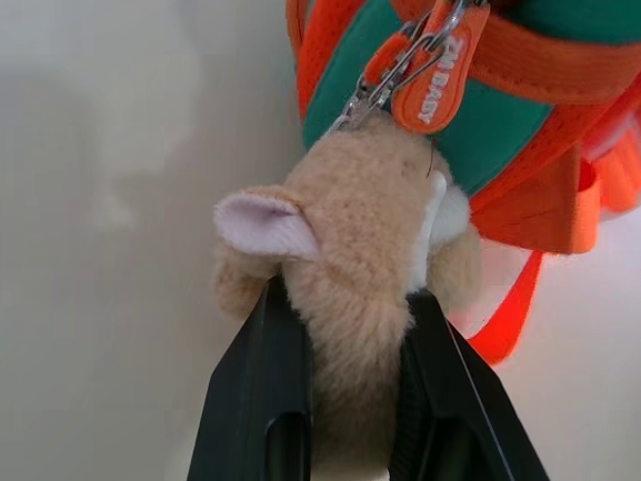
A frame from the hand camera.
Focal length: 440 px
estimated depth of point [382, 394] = 66 mm.
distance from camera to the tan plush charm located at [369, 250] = 70 mm.
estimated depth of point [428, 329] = 68 mm.
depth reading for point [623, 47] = 82 mm.
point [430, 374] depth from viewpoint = 61 mm.
